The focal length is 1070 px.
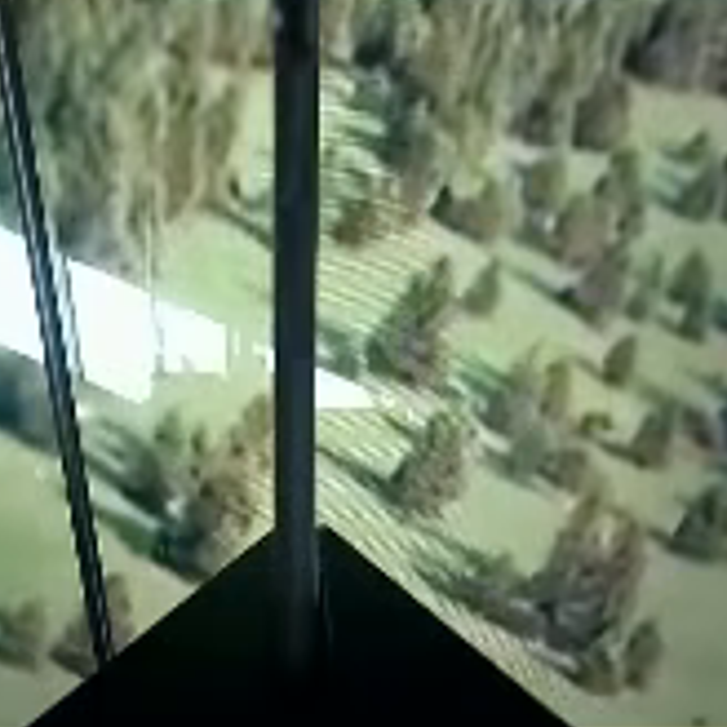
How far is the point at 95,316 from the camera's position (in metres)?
0.228

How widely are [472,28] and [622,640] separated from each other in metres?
0.141

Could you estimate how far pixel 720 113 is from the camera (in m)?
0.226

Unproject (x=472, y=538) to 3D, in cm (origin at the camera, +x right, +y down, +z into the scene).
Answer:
(2.4, 3.9, 24.1)

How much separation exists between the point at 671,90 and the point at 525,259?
4.5 centimetres

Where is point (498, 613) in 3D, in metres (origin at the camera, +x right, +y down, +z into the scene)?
(0.031, 0.057, 0.245)

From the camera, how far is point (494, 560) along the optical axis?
0.242 metres

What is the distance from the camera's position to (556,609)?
246mm

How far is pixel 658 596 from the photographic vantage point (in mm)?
248

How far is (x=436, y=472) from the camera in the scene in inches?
9.33

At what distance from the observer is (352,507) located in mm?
237

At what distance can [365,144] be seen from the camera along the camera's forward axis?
22.2 centimetres

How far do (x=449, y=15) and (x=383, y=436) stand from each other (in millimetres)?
89

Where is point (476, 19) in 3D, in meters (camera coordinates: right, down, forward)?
(0.023, -0.070, 0.219)

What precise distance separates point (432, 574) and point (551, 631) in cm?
3.2

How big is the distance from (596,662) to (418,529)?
0.054 meters

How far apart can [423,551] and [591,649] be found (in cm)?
4.7

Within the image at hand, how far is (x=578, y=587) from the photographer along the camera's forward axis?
0.246 metres
